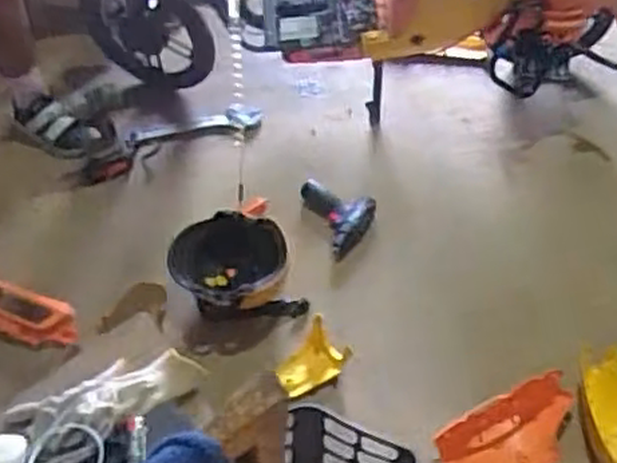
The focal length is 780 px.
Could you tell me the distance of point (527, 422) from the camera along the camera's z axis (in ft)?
5.023

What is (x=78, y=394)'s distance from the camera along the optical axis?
43.73 inches

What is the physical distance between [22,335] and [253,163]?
785 mm

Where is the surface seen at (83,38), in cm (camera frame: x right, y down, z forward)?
(-63.3, -55.5, 230.3)

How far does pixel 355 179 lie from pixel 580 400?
3.076 feet

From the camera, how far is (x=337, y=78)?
212.7 cm

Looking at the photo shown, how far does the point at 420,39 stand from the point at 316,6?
29.4cm

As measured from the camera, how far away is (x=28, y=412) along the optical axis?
111.4 cm

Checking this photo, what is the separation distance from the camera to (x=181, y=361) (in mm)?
1149

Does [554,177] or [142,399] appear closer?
[142,399]

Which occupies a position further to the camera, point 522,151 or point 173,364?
point 522,151

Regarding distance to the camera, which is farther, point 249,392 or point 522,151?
point 522,151

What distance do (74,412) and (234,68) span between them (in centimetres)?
125.6

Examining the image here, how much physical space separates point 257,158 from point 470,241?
28.21 inches

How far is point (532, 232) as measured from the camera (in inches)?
69.19

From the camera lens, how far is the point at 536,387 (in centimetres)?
154.6

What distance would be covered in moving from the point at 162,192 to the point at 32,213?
0.326m

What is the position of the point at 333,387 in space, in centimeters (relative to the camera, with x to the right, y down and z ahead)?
(5.5, 31.7, 162.2)

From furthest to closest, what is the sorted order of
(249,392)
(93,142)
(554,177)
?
1. (93,142)
2. (554,177)
3. (249,392)

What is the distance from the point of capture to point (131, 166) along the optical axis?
2.105 meters

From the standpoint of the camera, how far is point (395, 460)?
4.839ft

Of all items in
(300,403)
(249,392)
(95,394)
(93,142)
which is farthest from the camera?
(93,142)

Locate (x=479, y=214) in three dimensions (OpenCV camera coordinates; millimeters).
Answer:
(410, -40, 1829)
